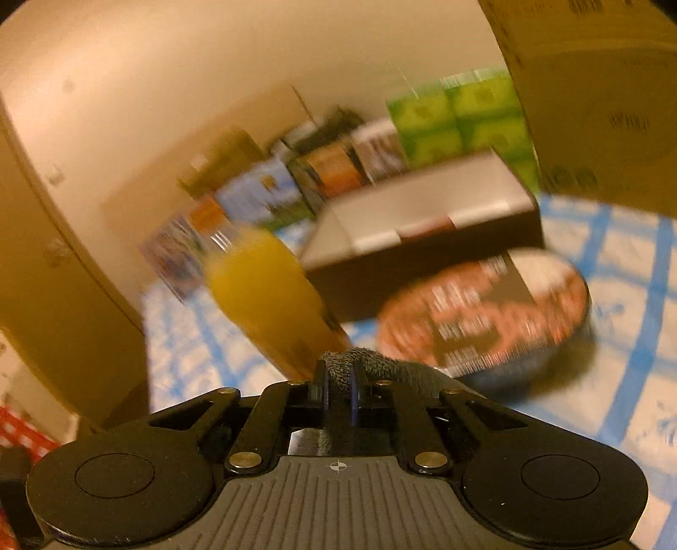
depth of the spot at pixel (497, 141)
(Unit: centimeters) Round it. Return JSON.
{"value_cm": 48}
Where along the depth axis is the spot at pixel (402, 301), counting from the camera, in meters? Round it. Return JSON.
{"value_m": 0.33}
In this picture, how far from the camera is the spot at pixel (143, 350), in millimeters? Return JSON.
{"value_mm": 1652}
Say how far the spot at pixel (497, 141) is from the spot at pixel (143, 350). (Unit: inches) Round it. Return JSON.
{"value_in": 78}
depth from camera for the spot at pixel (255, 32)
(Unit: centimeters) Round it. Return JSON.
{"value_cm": 142}
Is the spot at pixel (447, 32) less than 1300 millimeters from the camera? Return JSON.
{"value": true}
